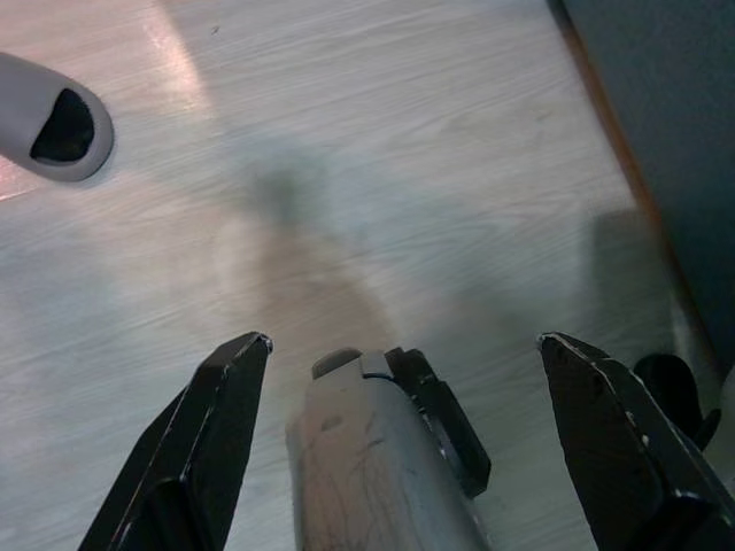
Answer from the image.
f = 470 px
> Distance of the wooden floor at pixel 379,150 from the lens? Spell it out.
fifty-five centimetres
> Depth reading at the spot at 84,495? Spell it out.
forty-eight centimetres
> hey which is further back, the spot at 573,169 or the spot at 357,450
the spot at 573,169
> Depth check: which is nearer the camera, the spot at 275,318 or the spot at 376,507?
the spot at 376,507
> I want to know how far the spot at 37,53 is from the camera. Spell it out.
fifty-three centimetres
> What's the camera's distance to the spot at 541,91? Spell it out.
fifty-seven centimetres
